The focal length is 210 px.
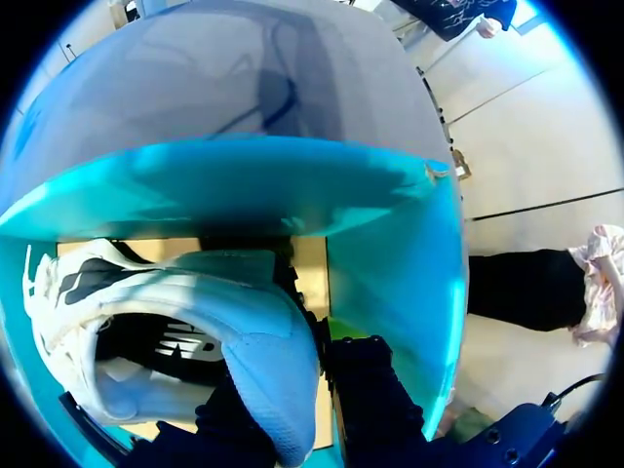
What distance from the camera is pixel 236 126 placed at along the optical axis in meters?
0.186

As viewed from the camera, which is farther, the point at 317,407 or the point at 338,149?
the point at 317,407

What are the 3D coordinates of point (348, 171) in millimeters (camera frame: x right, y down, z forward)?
(12, -20, 59)

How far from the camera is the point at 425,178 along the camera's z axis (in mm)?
63

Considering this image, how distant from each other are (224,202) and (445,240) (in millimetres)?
88

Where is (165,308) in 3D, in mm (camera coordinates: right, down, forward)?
(-67, 32, 74)

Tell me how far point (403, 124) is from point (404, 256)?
0.251m

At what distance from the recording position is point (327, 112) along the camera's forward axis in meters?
0.213

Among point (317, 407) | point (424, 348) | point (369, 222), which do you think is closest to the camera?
point (424, 348)

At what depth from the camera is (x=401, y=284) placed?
89 mm

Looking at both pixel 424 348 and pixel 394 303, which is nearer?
pixel 424 348

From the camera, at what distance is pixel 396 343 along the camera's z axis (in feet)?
0.293

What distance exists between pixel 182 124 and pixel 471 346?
1753 millimetres

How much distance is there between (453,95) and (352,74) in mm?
1633

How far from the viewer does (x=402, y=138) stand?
238 millimetres

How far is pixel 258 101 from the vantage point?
0.637ft

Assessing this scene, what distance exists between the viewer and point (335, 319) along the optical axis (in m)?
0.170
